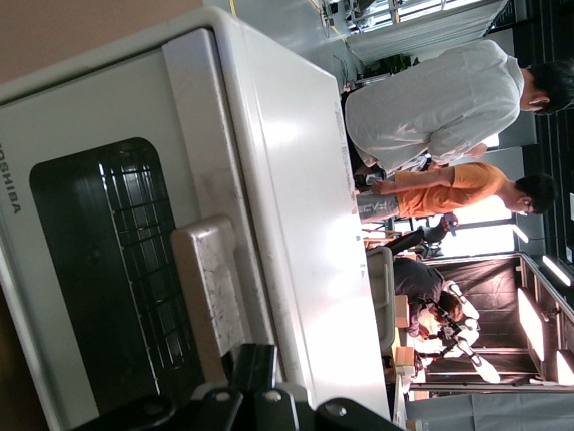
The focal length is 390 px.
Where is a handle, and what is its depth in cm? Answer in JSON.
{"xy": [207, 288], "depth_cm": 14.6}
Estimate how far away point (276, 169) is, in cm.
17.5
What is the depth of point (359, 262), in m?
0.320
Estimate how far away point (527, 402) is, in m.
2.115
